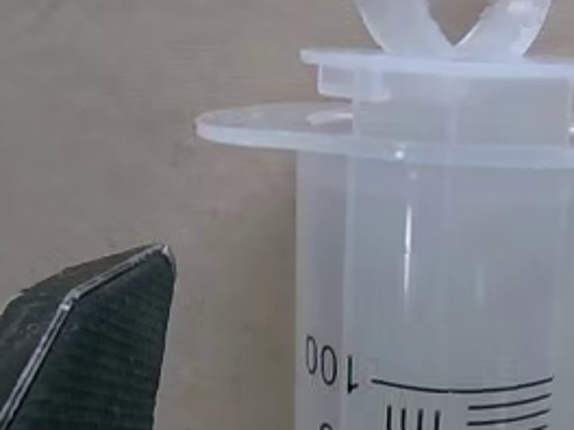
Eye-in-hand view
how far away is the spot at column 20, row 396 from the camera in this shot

7.1 centimeters

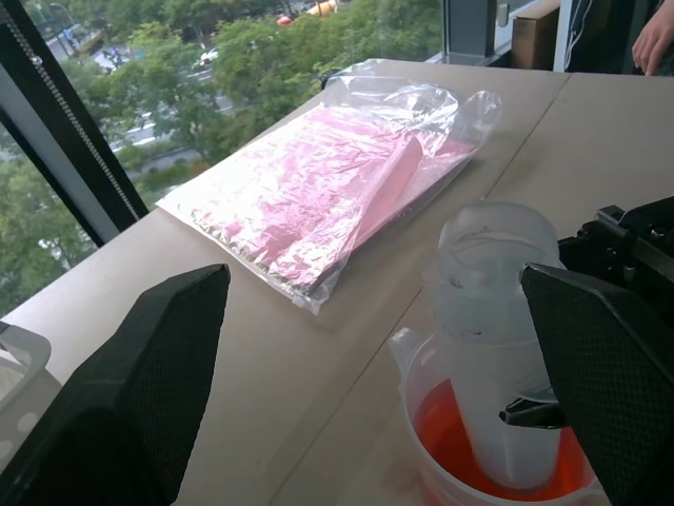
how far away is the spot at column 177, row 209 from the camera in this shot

50.9 centimeters

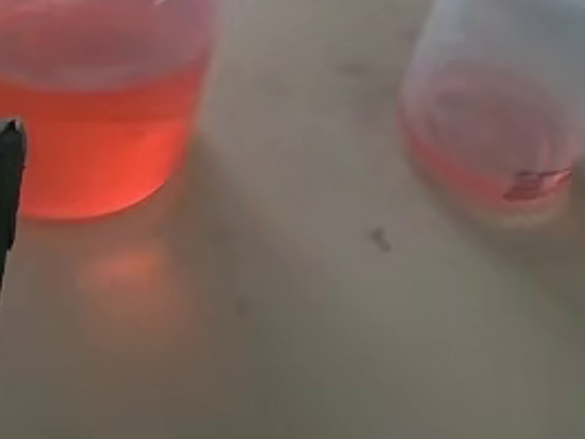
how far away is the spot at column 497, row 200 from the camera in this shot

28.2 centimeters

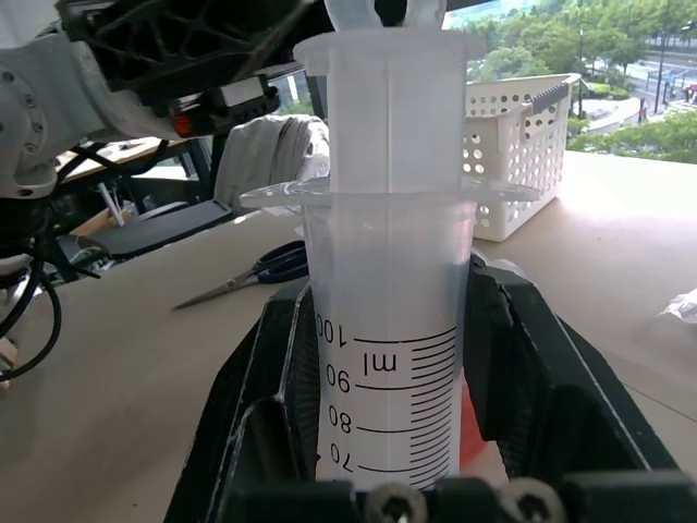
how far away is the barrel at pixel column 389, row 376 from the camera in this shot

8.6 centimeters

